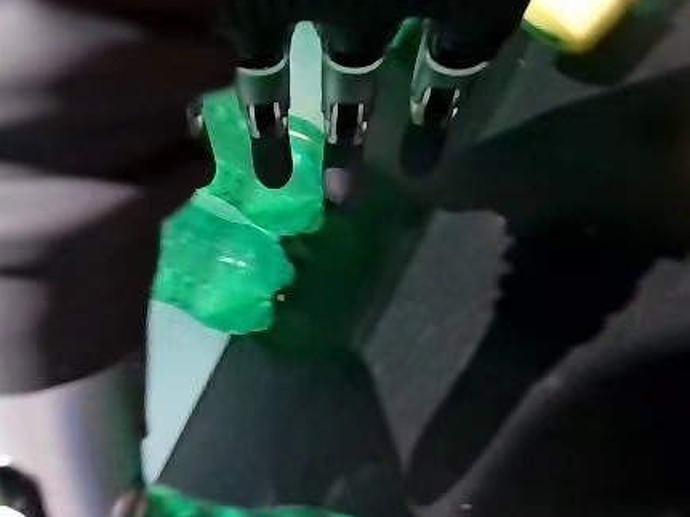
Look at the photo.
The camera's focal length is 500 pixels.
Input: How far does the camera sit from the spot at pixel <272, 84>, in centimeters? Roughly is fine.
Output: 14 cm.
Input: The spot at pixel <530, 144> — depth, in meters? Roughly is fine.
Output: 0.18 m.
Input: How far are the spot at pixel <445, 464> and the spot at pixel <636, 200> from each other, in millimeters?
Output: 88 mm.
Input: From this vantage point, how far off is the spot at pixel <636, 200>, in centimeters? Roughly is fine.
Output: 14 cm.
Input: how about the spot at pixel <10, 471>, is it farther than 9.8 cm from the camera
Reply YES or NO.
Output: NO.
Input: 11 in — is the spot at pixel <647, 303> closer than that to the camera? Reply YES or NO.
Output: YES.
